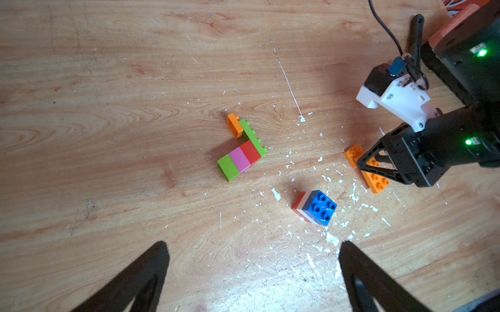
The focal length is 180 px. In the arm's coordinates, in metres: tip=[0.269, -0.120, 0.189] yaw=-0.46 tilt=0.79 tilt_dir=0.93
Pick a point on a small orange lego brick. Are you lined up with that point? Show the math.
Small orange lego brick: pixel (233, 119)
Spot straight below the gripper: (231, 224)
Gap right in the picture ≈ -0.004 m
Gap up in the picture ≈ 0.144 m
Picture right, in the arm's axes = (cos(yaw), sin(yaw)) = (cos(-0.46), sin(-0.46)) = (0.896, -0.444)
Picture up, in the arm's axes = (-sin(yaw), cos(yaw)) = (0.444, 0.896)
Move = gap right × picture right + gap up × picture up = -0.004 × (0.896, -0.444) + 0.144 × (0.444, 0.896) = (0.060, 0.131) m
Goal = tip + move = (0.269, -0.120) + (0.060, 0.131) = (0.329, 0.011) m
Length of the move = √(0.060² + 0.131²) = 0.144 m
Lined up (within 0.02 m)? 0.144 ≥ 0.02, so no
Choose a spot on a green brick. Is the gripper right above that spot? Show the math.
Green brick: pixel (228, 167)
Spot straight below the gripper: (231, 224)
Gap right in the picture ≈ -0.009 m
Gap up in the picture ≈ 0.075 m
Picture right, in the arm's axes = (cos(yaw), sin(yaw)) = (cos(-0.46), sin(-0.46)) = (0.896, -0.444)
Picture up, in the arm's axes = (-sin(yaw), cos(yaw)) = (0.444, 0.896)
Move = gap right × picture right + gap up × picture up = -0.009 × (0.896, -0.444) + 0.075 × (0.444, 0.896) = (0.025, 0.071) m
Goal = tip + move = (0.269, -0.120) + (0.025, 0.071) = (0.294, -0.049) m
Length of the move = √(0.025² + 0.071²) = 0.075 m
Lined up (within 0.02 m)? 0.075 ≥ 0.02, so no
